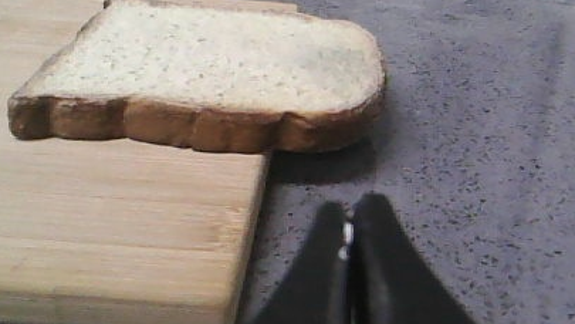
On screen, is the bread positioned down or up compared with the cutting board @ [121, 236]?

Up

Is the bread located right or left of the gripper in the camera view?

Left

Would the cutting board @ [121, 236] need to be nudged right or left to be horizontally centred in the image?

Right

